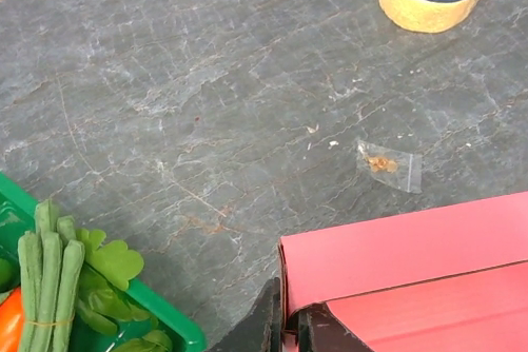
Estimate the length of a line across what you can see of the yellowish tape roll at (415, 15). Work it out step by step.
True size ≈ 9.1 cm
Edge pixels: (382, 8), (472, 8)
Apparent size = 472 - 382 = 90 px
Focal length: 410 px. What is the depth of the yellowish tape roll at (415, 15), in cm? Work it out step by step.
Distance from the camera = focal length × true size / apparent size = 410 × 9.1 / 90 = 41.5 cm
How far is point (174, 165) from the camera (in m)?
0.377
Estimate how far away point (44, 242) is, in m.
0.264
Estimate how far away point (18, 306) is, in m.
0.287
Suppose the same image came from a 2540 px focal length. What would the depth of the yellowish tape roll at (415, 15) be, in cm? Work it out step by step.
Distance from the camera = focal length × true size / apparent size = 2540 × 9.1 / 90 = 256.8 cm
